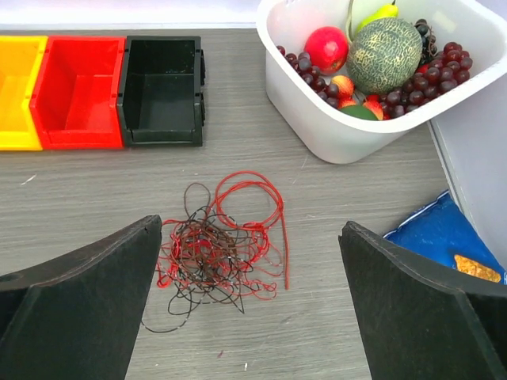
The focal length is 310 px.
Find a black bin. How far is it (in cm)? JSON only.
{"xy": [161, 99], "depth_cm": 53.7}
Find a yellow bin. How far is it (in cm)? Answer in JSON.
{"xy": [21, 53], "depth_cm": 50.5}
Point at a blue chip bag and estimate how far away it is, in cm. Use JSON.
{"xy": [437, 231], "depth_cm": 43.9}
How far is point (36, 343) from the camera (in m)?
0.07
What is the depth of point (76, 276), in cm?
8.1
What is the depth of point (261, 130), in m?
0.53
